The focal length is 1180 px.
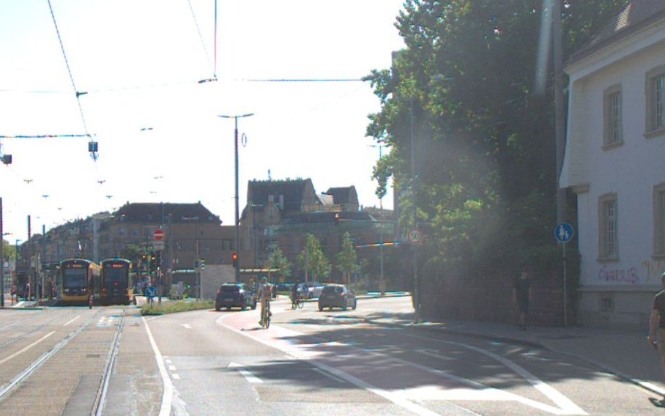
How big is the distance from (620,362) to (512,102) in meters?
29.5

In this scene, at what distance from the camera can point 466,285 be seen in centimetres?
4867

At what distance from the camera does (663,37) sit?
3254 centimetres

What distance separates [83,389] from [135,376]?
2010 millimetres

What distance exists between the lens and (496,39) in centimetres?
5109

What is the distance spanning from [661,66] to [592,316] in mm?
8217

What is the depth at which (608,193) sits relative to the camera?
36740 mm

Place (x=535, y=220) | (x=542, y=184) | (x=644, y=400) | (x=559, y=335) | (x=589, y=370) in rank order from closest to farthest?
(x=644, y=400)
(x=589, y=370)
(x=559, y=335)
(x=535, y=220)
(x=542, y=184)

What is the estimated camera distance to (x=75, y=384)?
1798cm

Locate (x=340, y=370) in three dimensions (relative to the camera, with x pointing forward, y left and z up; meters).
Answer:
(20.90, -0.14, -2.75)

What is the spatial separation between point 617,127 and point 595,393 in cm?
2018

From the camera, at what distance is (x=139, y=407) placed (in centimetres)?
1437

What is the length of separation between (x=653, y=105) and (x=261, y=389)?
64.8ft

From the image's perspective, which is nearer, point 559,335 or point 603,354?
point 603,354

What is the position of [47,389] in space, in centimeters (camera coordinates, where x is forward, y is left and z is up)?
(1731, 426, -257)

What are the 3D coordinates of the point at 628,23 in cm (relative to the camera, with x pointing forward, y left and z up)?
(3418, -823, 489)

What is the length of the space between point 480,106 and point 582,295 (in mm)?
13345

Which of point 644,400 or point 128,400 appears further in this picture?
point 644,400

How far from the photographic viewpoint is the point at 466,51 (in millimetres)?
49682

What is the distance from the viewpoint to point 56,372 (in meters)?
20.2

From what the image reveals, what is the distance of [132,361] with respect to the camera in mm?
23189

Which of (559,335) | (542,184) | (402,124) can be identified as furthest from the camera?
(402,124)

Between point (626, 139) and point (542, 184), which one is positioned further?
point (542, 184)
